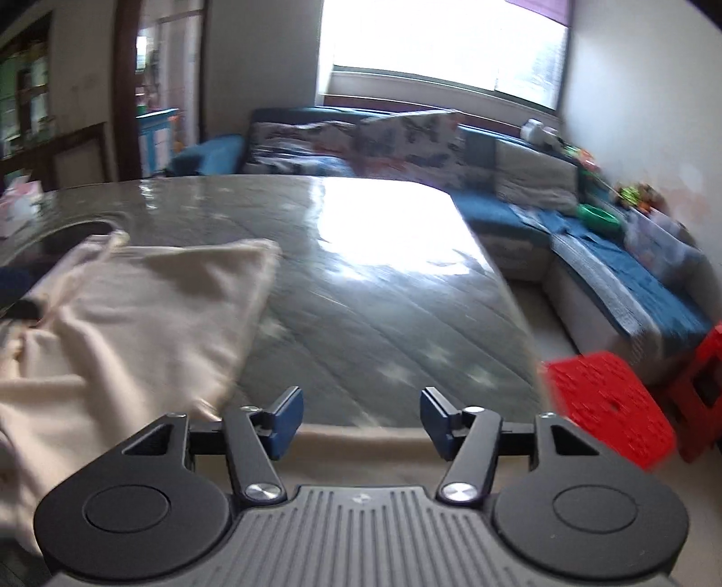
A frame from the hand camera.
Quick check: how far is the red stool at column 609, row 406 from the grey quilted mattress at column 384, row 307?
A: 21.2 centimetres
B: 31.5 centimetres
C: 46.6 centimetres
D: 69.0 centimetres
C: 46.6 centimetres

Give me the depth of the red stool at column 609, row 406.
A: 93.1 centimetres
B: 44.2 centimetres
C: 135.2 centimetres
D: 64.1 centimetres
B: 44.2 centimetres

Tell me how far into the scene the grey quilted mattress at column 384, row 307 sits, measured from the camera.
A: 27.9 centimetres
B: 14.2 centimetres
A: 27.9 centimetres

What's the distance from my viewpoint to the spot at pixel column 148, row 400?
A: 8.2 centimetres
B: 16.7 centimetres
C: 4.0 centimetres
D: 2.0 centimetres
B: 16.7 centimetres

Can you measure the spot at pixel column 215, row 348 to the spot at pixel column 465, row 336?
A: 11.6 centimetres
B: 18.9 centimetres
B: 18.9 centimetres

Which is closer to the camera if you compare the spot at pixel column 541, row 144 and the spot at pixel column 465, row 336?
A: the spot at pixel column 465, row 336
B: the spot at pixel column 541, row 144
A: the spot at pixel column 465, row 336

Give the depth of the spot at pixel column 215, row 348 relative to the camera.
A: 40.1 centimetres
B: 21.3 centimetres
B: 21.3 centimetres

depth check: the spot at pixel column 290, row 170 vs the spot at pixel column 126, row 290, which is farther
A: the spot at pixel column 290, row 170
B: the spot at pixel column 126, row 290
A: the spot at pixel column 290, row 170

